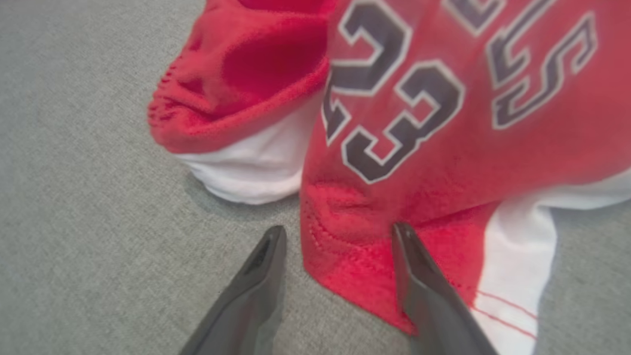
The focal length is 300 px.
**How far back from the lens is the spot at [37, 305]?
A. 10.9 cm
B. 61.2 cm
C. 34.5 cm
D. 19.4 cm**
A.

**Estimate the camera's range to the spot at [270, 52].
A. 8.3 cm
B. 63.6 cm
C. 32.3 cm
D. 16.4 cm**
A.

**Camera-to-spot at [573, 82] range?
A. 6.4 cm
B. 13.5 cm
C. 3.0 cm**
A.

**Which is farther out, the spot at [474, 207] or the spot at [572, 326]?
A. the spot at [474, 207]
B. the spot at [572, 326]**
A.

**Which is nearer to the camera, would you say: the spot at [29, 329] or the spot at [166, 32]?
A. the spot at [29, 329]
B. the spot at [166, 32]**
A.

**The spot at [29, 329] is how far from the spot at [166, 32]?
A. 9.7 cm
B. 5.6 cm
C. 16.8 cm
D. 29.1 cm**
C.

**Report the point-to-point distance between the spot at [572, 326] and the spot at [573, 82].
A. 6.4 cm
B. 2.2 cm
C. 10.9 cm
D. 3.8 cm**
A.

